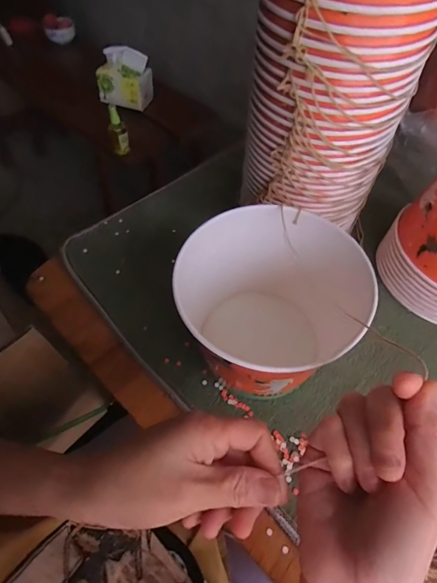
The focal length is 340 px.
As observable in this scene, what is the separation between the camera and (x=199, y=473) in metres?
0.20

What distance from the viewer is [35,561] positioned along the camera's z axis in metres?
0.21

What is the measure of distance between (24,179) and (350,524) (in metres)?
1.62

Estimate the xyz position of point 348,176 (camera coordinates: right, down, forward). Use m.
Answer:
(0.141, -0.125, 0.374)

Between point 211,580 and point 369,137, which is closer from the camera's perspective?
point 369,137

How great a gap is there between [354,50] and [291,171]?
0.388 ft

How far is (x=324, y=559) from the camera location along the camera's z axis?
0.18 metres

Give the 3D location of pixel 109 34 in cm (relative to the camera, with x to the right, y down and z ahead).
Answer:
(-45.2, -106.8, 143.0)

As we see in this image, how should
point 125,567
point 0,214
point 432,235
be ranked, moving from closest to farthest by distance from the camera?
point 125,567 → point 432,235 → point 0,214

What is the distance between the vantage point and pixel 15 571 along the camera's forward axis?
198 mm

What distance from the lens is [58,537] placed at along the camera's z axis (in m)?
0.24

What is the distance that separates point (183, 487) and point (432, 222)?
349 mm

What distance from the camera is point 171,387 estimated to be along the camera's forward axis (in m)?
0.38

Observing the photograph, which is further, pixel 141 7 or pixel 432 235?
pixel 141 7

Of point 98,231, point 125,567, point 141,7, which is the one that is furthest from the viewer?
point 141,7

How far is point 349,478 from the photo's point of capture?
194mm

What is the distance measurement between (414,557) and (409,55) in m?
0.36

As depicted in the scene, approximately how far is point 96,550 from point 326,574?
173 mm

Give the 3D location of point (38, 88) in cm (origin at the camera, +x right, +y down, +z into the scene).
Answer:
(-70.5, -79.5, 135.0)

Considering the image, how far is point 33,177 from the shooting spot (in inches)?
56.62

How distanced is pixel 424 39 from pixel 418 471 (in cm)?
33.5

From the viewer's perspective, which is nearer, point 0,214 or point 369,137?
point 369,137

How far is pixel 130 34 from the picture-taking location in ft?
4.47
